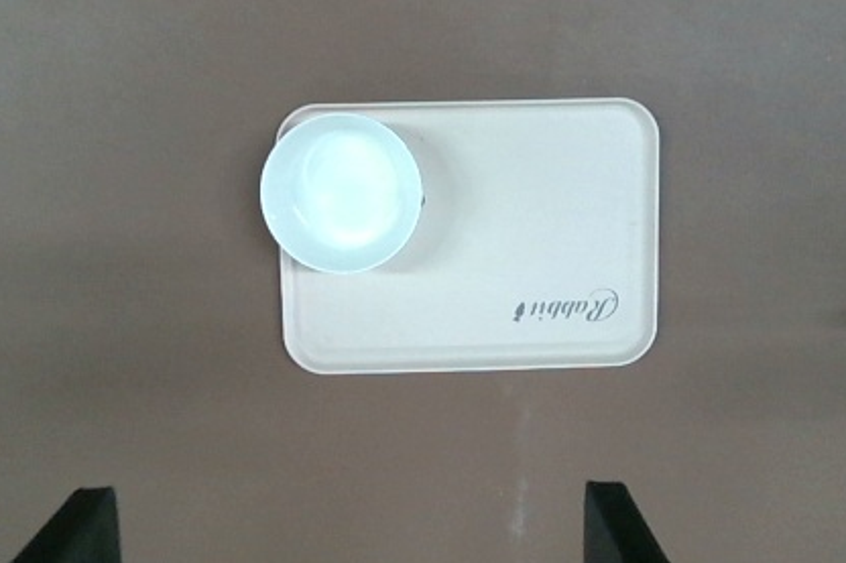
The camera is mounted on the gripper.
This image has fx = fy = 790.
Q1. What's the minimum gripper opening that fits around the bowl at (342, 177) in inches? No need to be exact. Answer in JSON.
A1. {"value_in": 5}

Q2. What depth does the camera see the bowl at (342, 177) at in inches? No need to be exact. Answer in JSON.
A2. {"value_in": 24}

